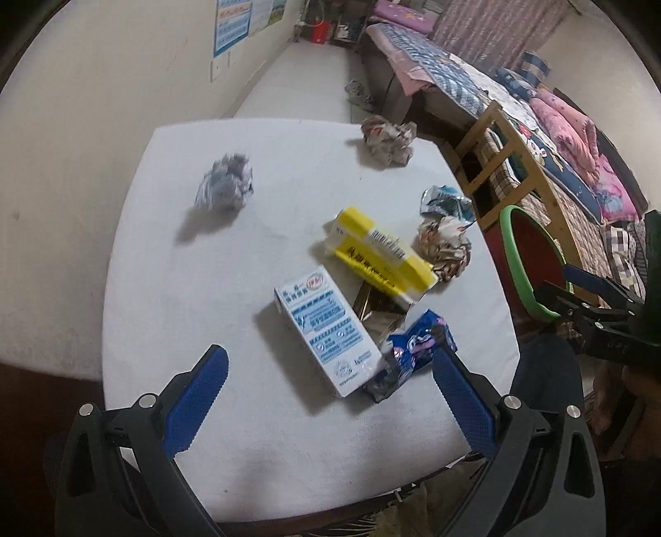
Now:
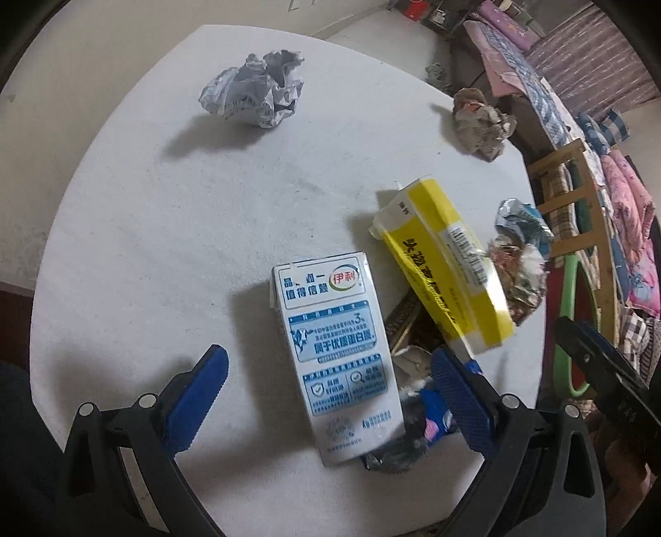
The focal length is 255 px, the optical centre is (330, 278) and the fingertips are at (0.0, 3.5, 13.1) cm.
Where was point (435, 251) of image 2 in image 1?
[366, 249]
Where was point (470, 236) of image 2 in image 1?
[385, 231]
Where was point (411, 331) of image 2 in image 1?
[369, 301]
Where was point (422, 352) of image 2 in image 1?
[384, 314]
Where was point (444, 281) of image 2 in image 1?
[379, 265]
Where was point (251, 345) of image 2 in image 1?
[276, 342]
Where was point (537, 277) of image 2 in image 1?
[456, 238]
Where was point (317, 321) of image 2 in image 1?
[307, 309]
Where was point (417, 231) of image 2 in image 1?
[351, 241]
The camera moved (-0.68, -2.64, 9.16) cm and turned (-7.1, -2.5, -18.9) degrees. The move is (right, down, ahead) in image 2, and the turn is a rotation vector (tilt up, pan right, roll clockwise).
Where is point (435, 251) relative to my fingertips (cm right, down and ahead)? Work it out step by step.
Same point in image 1: (366, 249)
Lens distortion: too large to triangulate
Estimated depth ≈ 14.4 cm
Right of the camera ≈ 6.3 cm
Down from the camera ≈ -1.6 cm
Offset = (right, down, depth) - fingertips = (6.3, -1.6, 14.4) - (0.0, 3.5, 13.1) = (6.3, -5.1, 1.3) cm
Would the fingertips close on that exact spot? no
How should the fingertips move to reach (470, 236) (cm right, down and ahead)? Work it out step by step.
Same point in image 1: (385, 231)
Lens distortion: too large to triangulate
Estimated depth ≈ 13.9 cm
Right of the camera ≈ 8.6 cm
Down from the camera ≈ -2.6 cm
Offset = (right, down, depth) - fingertips = (8.6, -2.6, 13.9) - (0.0, 3.5, 13.1) = (8.6, -6.1, 0.8) cm
Would the fingertips close on that exact spot? no
